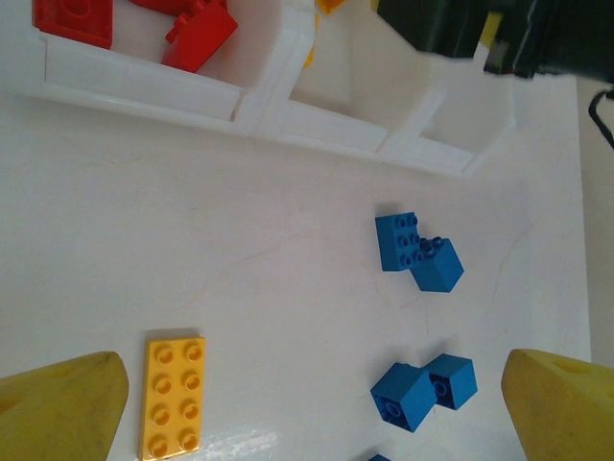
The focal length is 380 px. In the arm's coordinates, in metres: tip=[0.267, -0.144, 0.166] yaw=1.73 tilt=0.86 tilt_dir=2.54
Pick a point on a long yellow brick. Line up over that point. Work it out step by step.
Long yellow brick: pixel (174, 396)
Spot straight below the gripper: (145, 322)
Error right in the picture ≈ 0.014 m
Error up in the picture ≈ -0.041 m
Picture right, in the arm's axes = (cos(yaw), sin(yaw)) = (cos(1.73), sin(1.73)) = (-0.159, 0.987)
Picture up, in the arm's axes = (-sin(yaw), cos(yaw)) = (-0.987, -0.159)
Move = error right · picture right + error up · picture up = 0.014 · (-0.159, 0.987) + (-0.041) · (-0.987, -0.159) = (0.038, 0.020) m
Target = tip + move = (0.267, -0.144) + (0.038, 0.020) = (0.305, -0.124) m
Distance to move = √(0.038² + 0.020²) = 0.043 m
Lined up before the move (within 0.02 m)? 0.043 ≥ 0.02, so no
